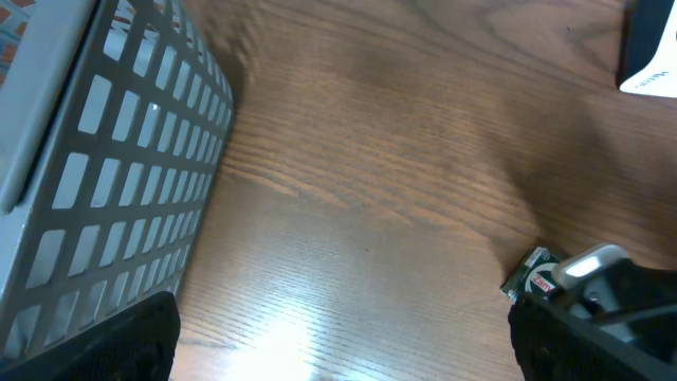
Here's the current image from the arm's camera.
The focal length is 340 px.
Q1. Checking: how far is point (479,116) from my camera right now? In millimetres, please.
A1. 389 millimetres

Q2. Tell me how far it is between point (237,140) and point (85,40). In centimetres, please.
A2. 25.4 centimetres

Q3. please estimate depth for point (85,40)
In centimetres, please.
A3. 14.2 centimetres

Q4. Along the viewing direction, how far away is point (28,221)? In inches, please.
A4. 5.4 inches

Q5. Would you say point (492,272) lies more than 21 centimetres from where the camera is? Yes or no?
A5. Yes

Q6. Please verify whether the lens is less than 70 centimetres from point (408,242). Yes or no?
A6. Yes

